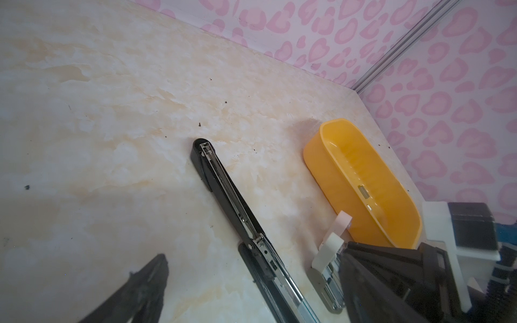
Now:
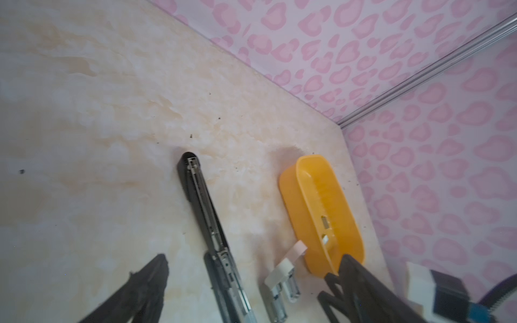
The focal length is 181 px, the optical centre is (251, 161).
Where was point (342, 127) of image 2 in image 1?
[358, 91]
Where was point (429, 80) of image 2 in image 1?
[454, 8]
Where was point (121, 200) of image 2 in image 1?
[137, 201]
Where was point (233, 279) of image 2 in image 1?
[276, 267]
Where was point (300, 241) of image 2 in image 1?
[342, 213]
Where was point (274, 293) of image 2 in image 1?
[325, 276]
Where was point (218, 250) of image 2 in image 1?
[253, 238]
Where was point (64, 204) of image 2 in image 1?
[77, 214]
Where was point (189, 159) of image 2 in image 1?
[201, 145]
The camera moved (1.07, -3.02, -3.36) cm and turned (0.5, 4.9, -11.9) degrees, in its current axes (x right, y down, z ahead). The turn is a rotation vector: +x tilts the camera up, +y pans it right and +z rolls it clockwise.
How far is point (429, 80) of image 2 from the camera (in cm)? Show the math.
Match in image 1: (454, 8)
Lens distortion: small, but non-square pixels can throw off triangulation
Depth by eye ≈ 64.9 cm
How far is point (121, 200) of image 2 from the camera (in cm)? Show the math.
Match in image 1: (137, 201)
Lens distortion: small
Corrected for the turn = (137, 201) rotated by (-0.5, -4.9, 11.9) degrees = (107, 178)
Disparity in y = 178 − 200 = -22 px
Pixels from centre = 178 − 161 = 17 px
Depth = (focal length × move down − pixels from centre × move ahead) ÷ disparity = (181 × (-3.02) − 17 × (-3.36)) ÷ (-22) = (-546.62 − (-57.12)) ÷ (-22) = -489.5 ÷ (-22) = 22.2 cm
